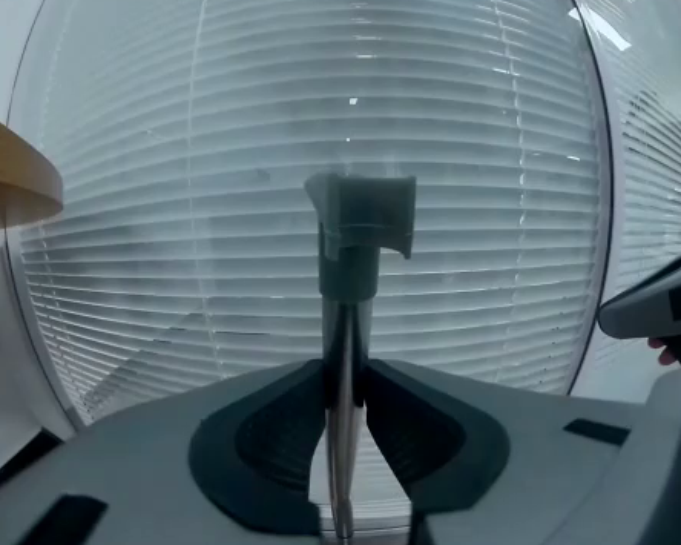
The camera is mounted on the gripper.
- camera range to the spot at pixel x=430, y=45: 15.9 cm
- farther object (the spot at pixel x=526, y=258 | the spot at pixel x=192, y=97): the spot at pixel x=526, y=258
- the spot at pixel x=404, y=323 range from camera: 23.6 cm
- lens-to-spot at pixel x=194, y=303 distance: 23.6 cm
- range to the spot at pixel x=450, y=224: 20.9 cm
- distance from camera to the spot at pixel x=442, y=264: 22.0 cm
